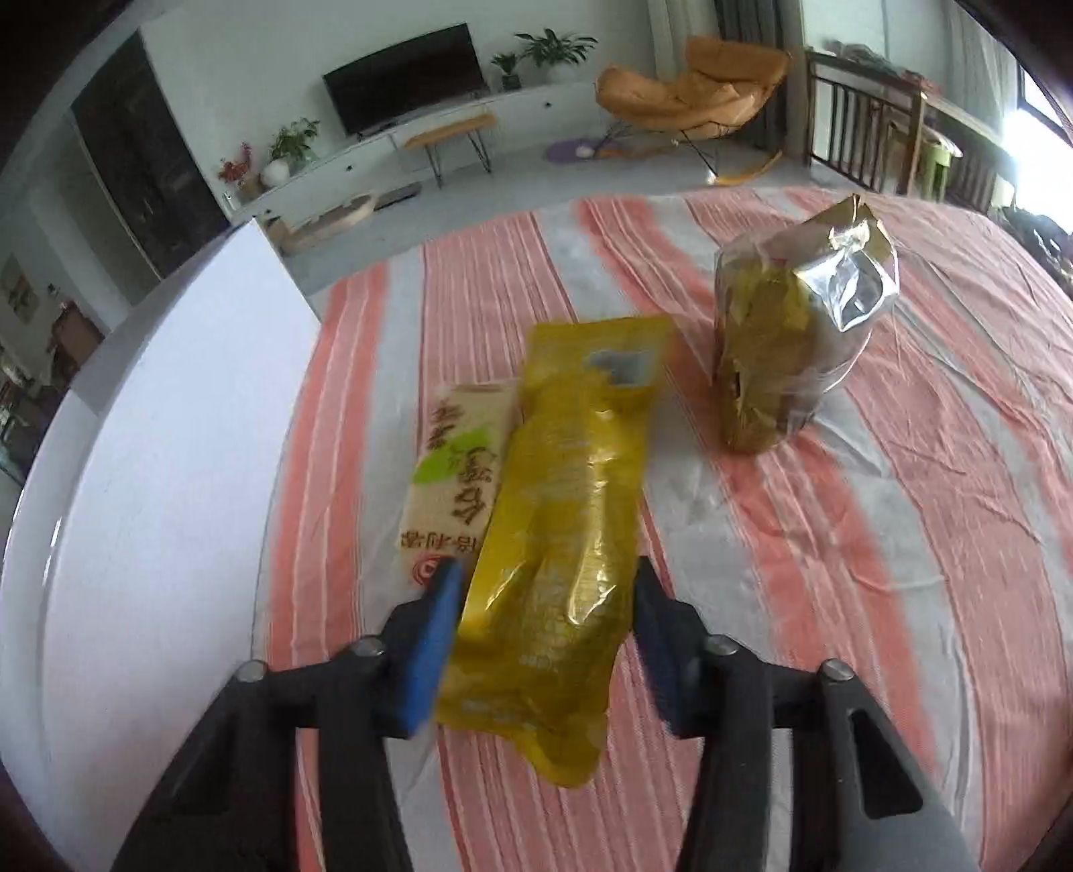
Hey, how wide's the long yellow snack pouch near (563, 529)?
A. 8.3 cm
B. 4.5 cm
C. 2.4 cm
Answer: B.
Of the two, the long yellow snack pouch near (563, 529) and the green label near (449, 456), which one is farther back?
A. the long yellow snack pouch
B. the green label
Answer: B.
